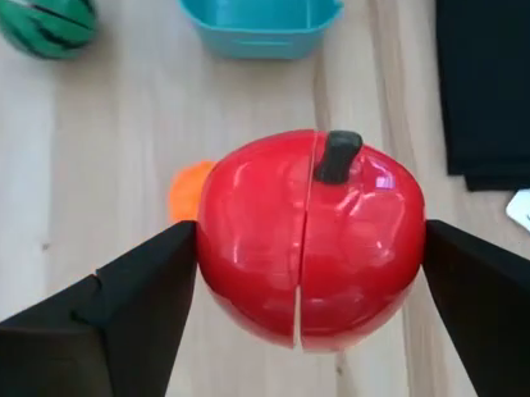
In gripper coordinates, the offset from the fingertips to the red tomato is 0 cm to the left, 1 cm up and 2 cm back.
